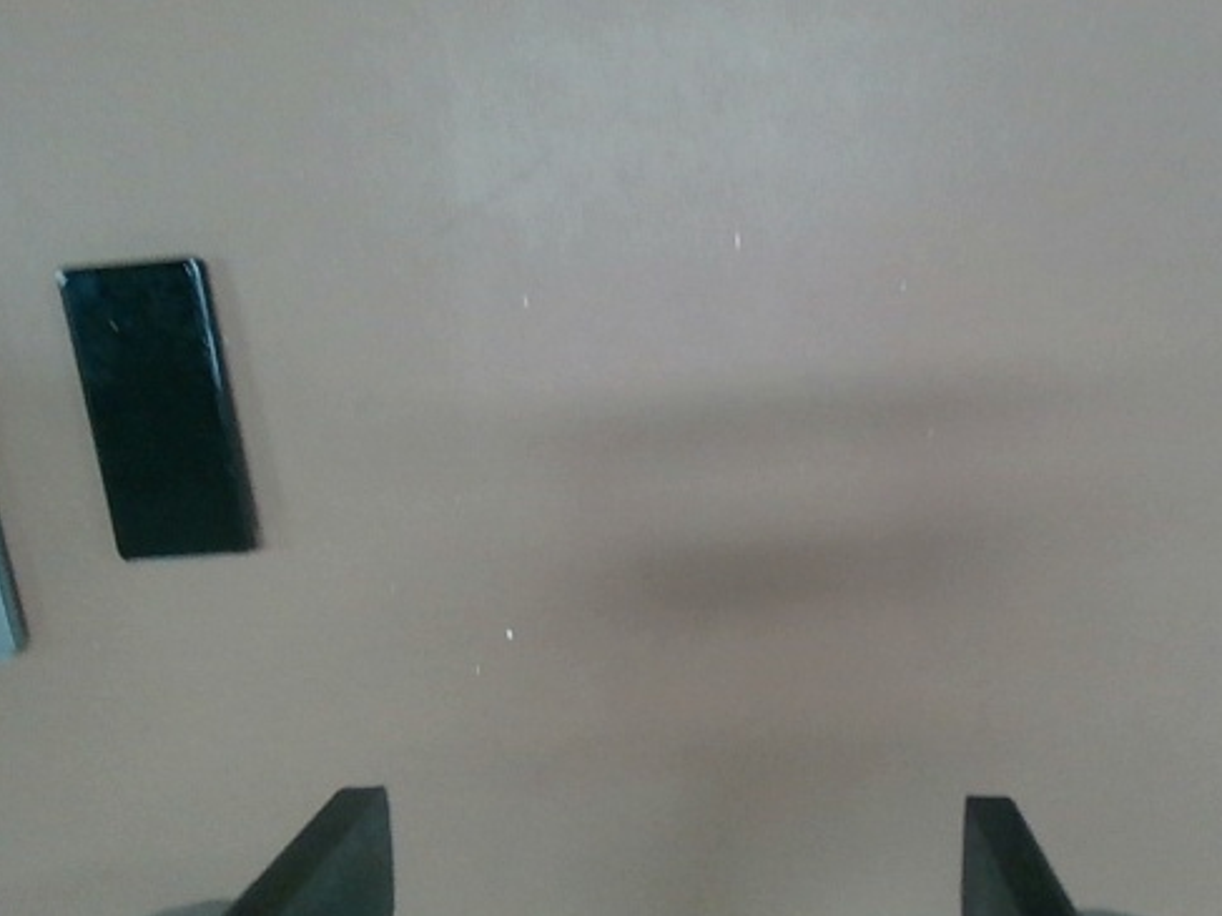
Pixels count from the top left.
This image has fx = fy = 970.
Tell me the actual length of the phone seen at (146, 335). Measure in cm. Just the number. 15.6
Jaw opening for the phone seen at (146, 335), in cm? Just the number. 7.6
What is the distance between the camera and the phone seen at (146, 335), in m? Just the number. 0.501
